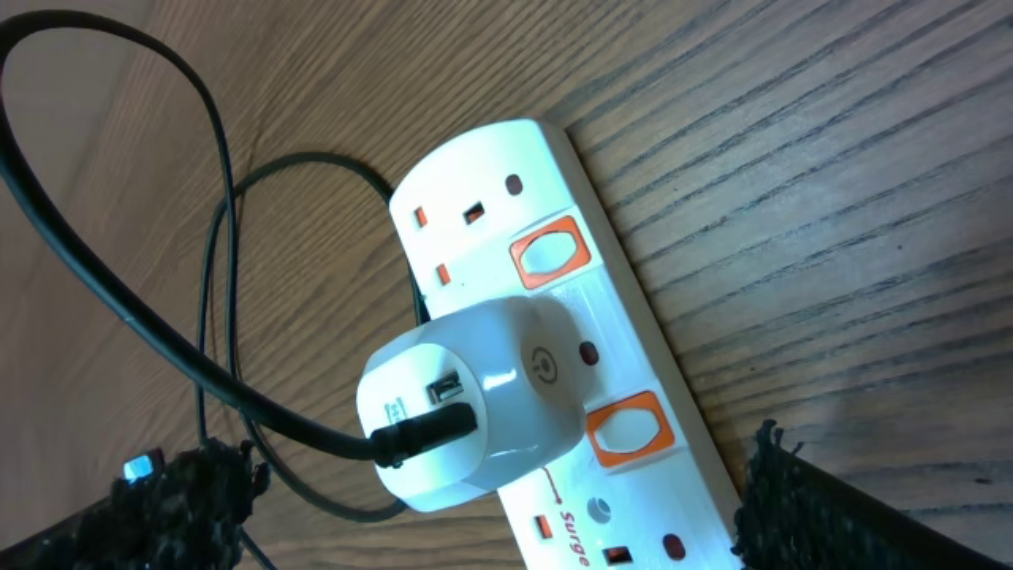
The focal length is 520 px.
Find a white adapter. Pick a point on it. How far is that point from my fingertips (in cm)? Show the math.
Where the fingertips would meet: pixel (501, 471), depth ≈ 9.5 cm
White adapter: pixel (477, 358), depth ≈ 12.6 cm
Forward = object depth - fingertip depth = 12.6 - 9.5 = 3.1 cm
Right of the fingertips ≈ -0.6 cm
Down from the fingertips ≈ -1.6 cm
Straight-line distance = √(forward² + right² + down²) = √(3.1² + (-0.6)² + (-1.6)²) = 3.5 cm
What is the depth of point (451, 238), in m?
0.174
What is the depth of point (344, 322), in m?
0.255
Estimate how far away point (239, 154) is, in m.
0.305
